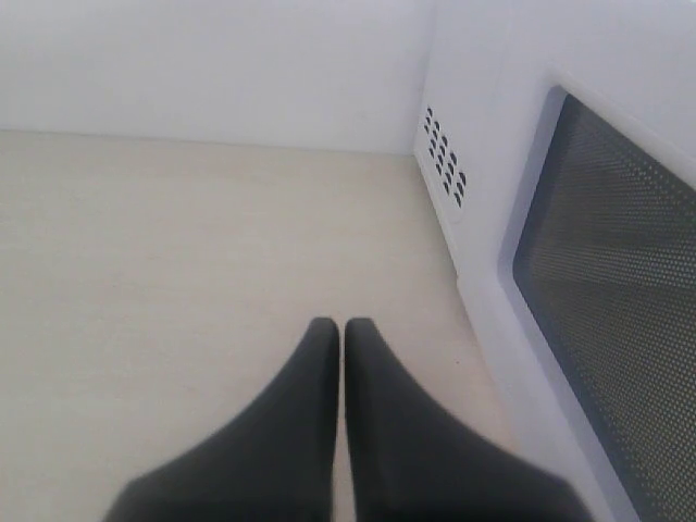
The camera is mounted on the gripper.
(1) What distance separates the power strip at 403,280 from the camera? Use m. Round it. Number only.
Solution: no power strip visible
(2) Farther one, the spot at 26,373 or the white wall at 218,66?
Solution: white wall at 218,66
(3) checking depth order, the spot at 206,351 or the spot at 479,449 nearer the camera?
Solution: spot at 479,449
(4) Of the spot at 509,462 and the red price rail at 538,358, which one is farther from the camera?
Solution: red price rail not found
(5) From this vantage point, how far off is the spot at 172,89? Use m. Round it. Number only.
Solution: 0.63
